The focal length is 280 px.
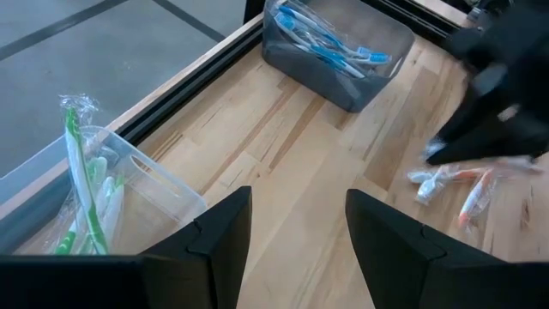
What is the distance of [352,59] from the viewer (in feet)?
1.362

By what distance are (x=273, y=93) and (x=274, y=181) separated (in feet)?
0.443

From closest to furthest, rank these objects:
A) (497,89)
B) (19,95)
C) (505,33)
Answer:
1. (505,33)
2. (497,89)
3. (19,95)

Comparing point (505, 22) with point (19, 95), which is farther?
point (19, 95)

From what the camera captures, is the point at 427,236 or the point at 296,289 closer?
the point at 427,236

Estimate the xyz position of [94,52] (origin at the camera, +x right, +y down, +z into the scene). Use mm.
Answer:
(-952, -546, 1443)

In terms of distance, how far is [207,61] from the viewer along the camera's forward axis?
0.376 meters

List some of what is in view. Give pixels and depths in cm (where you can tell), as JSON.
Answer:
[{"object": "clear bin", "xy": [129, 185]}, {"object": "dark bin", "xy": [338, 51], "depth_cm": 40.8}]

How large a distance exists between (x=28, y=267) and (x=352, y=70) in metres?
0.433

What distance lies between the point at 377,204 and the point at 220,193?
238 mm

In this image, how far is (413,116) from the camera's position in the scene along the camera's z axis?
17.00 inches

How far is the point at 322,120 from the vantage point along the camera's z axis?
38.9cm

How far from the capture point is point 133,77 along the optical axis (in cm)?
141.4

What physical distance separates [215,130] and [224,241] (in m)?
0.289

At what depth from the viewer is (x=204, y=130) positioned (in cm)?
34.0

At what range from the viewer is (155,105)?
1.072 feet

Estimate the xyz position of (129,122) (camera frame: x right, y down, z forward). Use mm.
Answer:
(-163, -38, 307)

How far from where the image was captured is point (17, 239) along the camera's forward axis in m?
0.238
